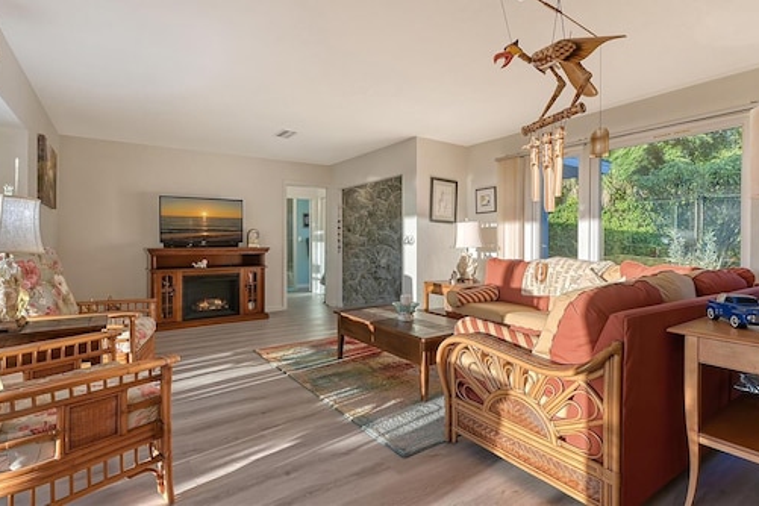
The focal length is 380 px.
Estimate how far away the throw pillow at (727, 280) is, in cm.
208.4
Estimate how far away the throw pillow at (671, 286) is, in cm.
176.8
